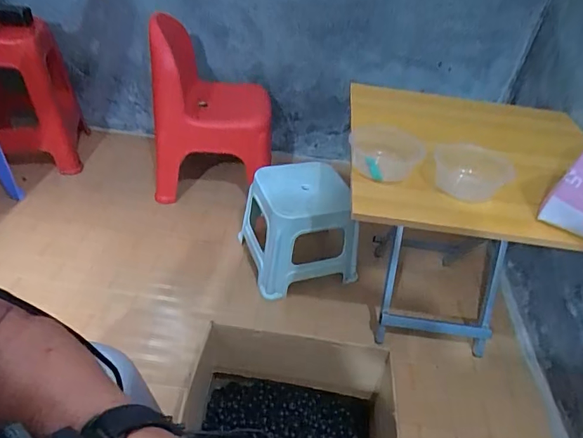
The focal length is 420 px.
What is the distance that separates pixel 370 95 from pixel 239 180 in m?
0.61

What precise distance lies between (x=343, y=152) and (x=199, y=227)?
2.502 ft

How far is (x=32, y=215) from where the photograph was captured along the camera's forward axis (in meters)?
1.38

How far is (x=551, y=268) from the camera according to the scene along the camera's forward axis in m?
1.28

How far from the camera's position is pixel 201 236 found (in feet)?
4.64

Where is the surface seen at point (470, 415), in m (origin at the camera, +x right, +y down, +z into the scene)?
(0.439, 0.480, 1.019)

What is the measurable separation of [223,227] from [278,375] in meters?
0.68

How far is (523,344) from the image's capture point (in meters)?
1.25

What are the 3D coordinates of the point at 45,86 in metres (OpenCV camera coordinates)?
(-0.810, -0.436, 1.422)

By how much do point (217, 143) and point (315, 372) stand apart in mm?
822

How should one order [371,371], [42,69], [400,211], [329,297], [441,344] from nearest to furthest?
[400,211] → [371,371] → [441,344] → [329,297] → [42,69]

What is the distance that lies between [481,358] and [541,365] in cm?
19.8

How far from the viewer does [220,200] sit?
1.52 m

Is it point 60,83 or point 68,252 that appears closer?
point 68,252

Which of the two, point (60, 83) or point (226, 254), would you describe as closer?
point (226, 254)

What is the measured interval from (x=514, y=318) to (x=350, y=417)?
755 mm

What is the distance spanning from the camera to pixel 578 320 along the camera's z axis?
1.04 metres

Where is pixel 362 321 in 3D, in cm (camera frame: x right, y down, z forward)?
(19.4, 28.3, 116.0)

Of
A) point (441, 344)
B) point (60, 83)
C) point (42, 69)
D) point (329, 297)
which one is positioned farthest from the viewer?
point (60, 83)

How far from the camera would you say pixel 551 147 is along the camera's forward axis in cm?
109.7

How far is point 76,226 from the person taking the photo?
139.2cm

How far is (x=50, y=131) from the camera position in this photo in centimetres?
147.0

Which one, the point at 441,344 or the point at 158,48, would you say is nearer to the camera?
the point at 441,344
